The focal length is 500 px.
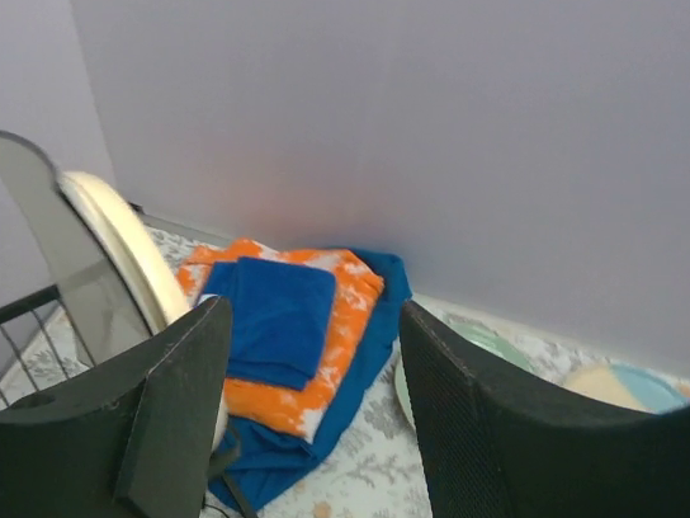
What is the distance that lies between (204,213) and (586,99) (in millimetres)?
545

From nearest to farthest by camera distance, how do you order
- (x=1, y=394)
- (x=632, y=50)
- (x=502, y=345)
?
(x=632, y=50) < (x=1, y=394) < (x=502, y=345)

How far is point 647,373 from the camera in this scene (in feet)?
2.353

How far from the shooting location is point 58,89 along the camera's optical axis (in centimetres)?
58.7

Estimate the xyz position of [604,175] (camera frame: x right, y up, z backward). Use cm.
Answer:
(29.0, 9.3, -56.9)

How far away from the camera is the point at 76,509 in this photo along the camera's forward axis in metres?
0.060

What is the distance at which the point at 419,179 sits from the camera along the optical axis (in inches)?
25.00

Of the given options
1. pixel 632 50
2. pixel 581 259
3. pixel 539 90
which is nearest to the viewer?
pixel 632 50

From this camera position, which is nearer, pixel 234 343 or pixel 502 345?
pixel 234 343

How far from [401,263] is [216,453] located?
42.0cm

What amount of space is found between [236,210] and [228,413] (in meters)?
0.316

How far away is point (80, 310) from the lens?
34.9cm

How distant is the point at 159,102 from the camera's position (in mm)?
644

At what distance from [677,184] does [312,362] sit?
44.9cm

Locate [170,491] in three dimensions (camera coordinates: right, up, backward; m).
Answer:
(-0.032, -0.043, -0.090)

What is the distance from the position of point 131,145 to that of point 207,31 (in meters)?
0.241

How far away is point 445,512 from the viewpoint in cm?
9.5

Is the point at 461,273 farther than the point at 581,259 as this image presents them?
Yes

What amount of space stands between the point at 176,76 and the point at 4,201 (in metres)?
0.252

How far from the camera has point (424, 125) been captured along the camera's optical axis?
1.905ft

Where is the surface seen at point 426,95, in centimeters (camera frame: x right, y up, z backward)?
(9.0, 18.1, -55.4)

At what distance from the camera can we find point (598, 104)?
1.694ft

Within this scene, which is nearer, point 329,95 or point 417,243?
point 329,95
